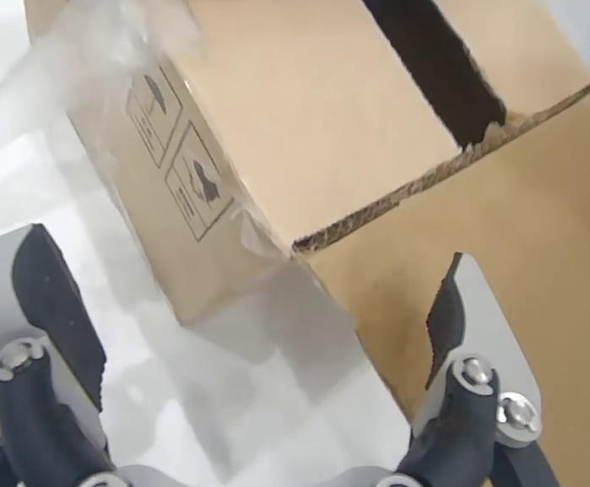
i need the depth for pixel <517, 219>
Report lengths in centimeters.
19cm

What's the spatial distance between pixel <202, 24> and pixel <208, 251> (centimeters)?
9cm

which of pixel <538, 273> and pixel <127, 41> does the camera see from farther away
pixel <538, 273>

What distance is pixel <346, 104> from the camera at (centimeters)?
17cm

